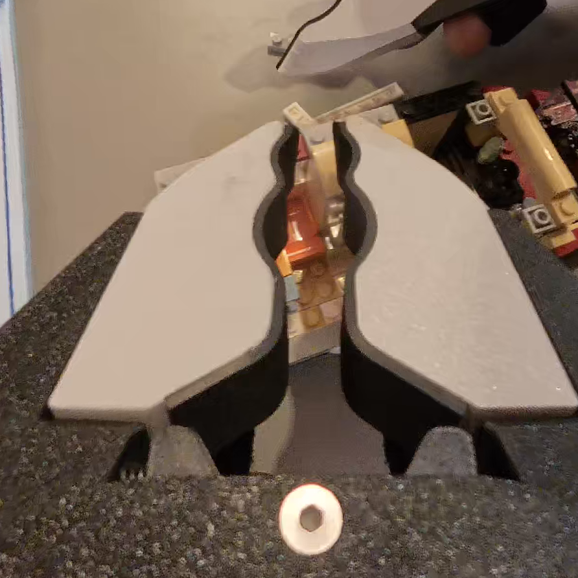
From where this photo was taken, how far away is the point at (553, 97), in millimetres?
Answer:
186 millimetres
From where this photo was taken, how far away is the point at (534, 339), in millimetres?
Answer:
74 millimetres
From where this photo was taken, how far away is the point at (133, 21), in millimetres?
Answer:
239 millimetres
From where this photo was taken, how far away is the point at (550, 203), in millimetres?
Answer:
154 millimetres
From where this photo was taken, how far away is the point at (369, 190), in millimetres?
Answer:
97 millimetres
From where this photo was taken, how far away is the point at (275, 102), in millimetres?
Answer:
232 millimetres
